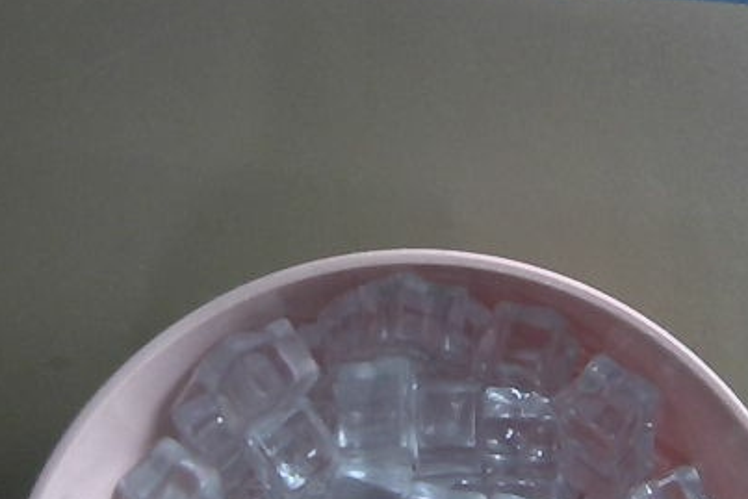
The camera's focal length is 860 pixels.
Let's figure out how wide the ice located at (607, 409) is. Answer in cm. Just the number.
3
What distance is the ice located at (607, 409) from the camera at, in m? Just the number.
0.25
